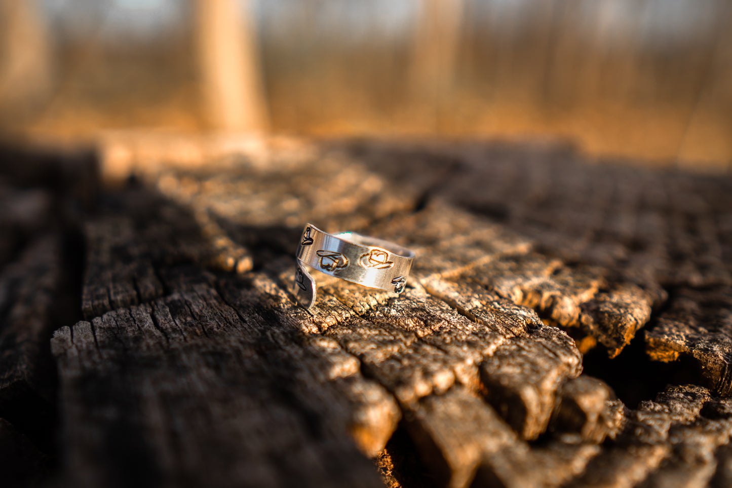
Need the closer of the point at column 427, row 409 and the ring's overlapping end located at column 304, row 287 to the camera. point at column 427, row 409
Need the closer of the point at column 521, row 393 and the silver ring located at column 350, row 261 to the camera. point at column 521, row 393
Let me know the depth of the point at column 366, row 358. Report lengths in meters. 0.061
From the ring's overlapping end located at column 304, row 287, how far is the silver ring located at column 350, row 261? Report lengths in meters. 0.011
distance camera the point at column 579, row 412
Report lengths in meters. 0.056
